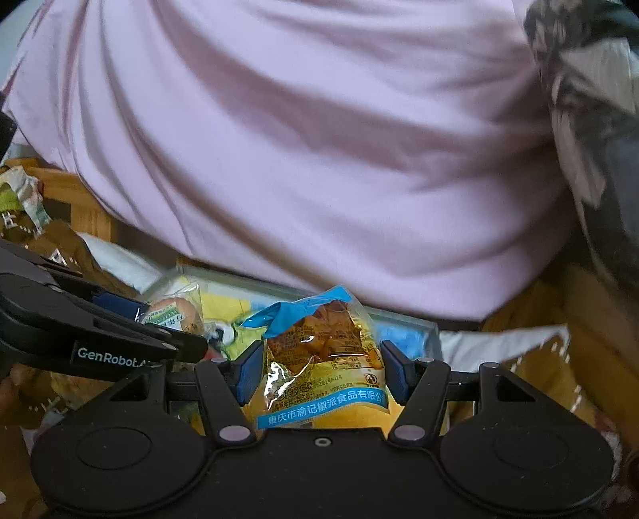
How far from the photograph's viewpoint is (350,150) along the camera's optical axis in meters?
0.35

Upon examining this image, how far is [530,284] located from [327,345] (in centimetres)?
37.0

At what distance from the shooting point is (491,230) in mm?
342

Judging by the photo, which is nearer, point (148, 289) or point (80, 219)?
point (148, 289)

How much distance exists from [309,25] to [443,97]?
0.700 ft

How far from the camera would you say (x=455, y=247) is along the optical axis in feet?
1.13

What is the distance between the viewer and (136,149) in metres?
0.34

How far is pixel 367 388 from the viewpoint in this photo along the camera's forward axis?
0.11 meters

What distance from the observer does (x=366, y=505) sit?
0.04 metres

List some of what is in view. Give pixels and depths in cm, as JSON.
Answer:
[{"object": "pouch", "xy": [323, 359], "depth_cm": 12.6}, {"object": "biscuit", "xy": [175, 315], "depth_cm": 17.6}]

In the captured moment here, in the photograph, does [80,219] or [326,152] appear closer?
[326,152]

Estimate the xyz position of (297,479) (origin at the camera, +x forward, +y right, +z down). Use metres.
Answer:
(0.044, -0.005, 0.036)

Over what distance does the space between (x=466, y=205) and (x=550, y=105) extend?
0.619 ft

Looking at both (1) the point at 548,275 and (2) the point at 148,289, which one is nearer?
(2) the point at 148,289

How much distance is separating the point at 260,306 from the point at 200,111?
0.28m

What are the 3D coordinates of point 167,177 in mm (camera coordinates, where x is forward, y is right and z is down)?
(338, -204, -130)

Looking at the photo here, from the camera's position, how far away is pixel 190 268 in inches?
15.08

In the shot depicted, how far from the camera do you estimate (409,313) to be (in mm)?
356
